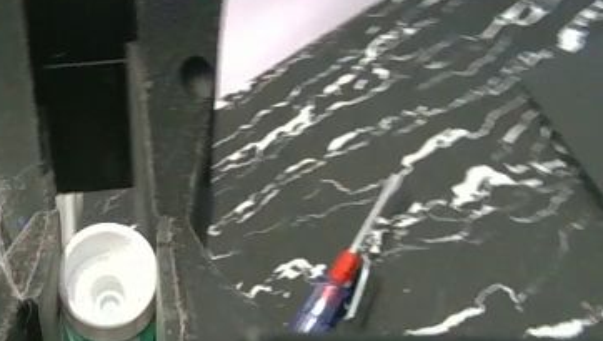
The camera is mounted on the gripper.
Operator: Given 20 cm, is pixel (x=160, y=142) nearer the camera than that? Answer yes or no.
Robot: yes
Operator: Looking at this photo, what's the depth of pixel (x=395, y=260)?
Robot: 54 cm
Operator: Compute the depth of pixel (x=405, y=291) in camera coordinates.
Robot: 52 cm
Operator: How far is it from pixel (x=395, y=275) over to pixel (x=307, y=79)?
Robot: 25 cm
Operator: Pick the farther one: pixel (x=600, y=232) or pixel (x=423, y=35).
Robot: pixel (x=423, y=35)
Operator: What distance is pixel (x=395, y=275) from the camera at?
Robot: 53 cm
